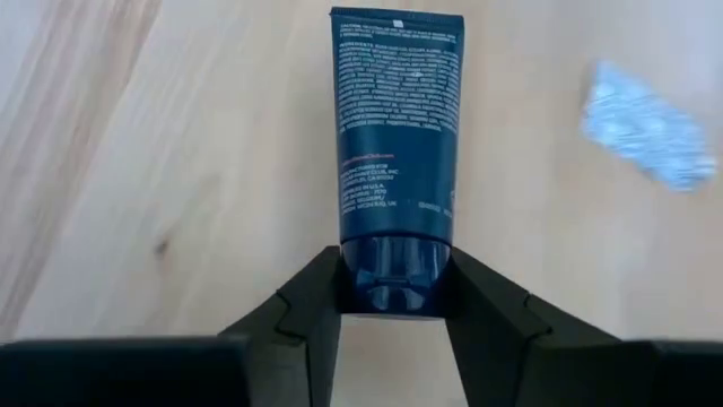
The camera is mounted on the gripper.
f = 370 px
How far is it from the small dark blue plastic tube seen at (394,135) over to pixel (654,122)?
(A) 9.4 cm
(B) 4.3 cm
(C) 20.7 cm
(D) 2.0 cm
(C)

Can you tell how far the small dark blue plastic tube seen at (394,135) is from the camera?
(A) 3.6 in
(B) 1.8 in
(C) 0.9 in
(A)

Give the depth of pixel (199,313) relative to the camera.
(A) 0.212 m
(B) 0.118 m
(B)

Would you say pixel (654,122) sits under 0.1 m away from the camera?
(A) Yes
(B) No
(B)

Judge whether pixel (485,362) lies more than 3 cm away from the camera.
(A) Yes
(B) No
(A)

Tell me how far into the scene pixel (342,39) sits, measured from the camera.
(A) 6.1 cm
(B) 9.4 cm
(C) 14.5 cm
(B)

